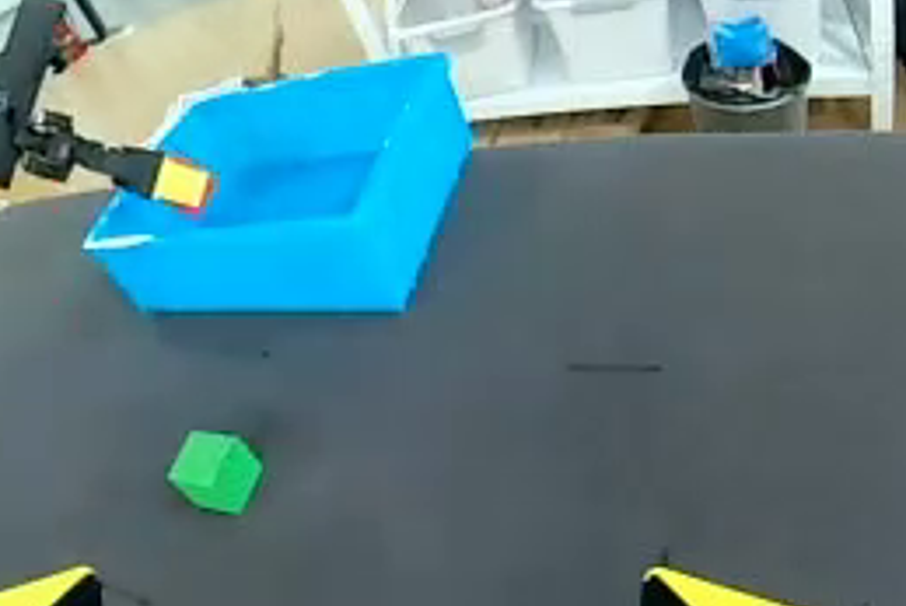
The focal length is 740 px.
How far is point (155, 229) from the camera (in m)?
0.52
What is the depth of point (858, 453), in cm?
25.7
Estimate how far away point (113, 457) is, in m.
0.42
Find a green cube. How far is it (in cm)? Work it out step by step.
Position in the image: (215, 471)
Endpoints: (180, 453), (255, 490)
Span in the image = sqrt((255 - 180)^2 + (490 - 453)^2) = 84 px
Real span ≈ 4.2 cm
Depth = focal length * real span / span in the image = 740 * 4.2 / 84 = 37.0 cm
